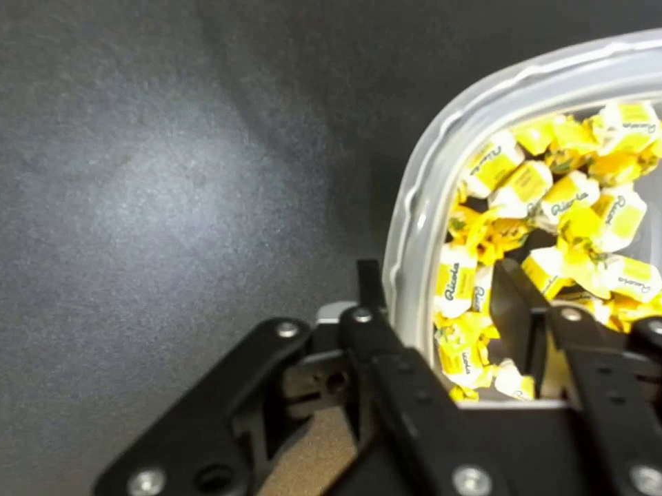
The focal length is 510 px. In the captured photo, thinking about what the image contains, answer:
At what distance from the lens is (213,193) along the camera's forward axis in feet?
0.65

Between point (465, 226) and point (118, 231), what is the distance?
0.13 meters

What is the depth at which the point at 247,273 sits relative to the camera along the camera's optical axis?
8.23 inches

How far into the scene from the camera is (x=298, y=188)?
19.8 cm

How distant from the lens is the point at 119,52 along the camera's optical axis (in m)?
0.18

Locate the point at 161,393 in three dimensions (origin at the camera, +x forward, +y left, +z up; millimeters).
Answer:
(226, 75, -64)

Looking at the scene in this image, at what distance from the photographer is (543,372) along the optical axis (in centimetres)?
13.0

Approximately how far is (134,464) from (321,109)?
140mm

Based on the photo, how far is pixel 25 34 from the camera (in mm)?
179

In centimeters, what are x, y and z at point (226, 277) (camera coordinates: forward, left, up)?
(20.9, 4.3, -1.2)

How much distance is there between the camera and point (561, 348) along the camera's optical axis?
0.355 ft

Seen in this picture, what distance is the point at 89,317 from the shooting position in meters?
0.21

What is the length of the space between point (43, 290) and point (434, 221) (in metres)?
0.16

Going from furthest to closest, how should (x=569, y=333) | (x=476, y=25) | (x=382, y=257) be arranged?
(x=382, y=257) → (x=476, y=25) → (x=569, y=333)

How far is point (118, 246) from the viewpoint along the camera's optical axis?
204mm

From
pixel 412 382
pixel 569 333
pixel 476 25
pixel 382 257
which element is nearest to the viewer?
pixel 412 382

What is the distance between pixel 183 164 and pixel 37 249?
68 mm

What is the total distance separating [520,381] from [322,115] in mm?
131

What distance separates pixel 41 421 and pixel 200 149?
14.4 centimetres

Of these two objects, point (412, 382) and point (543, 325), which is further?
point (543, 325)

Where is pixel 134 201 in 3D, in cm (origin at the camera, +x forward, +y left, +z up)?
(19.8, 7.6, 1.8)

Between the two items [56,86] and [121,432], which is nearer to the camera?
[56,86]

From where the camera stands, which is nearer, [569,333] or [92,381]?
[569,333]
